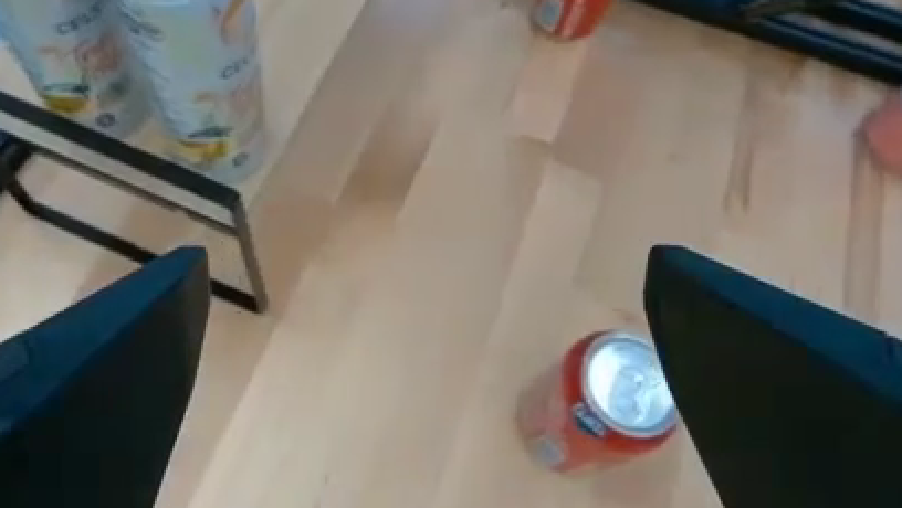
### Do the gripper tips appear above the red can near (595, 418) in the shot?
Yes.

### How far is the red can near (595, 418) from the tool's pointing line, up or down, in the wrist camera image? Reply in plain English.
In the gripper's frame, the red can near (595, 418) sits relative to its pointing line, up or down, at 7.9 inches down.

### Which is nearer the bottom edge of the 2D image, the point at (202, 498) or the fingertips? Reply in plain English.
The point at (202, 498) is nearer the bottom of the 2D image than the fingertips.

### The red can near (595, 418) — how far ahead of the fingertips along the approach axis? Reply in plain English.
Along where the gripper points, the separation between its tips and the red can near (595, 418) is 8.0 inches.

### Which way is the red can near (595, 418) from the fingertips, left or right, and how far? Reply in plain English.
In the left-right direction, the red can near (595, 418) is displaced from the claw by 4.5 inches right.

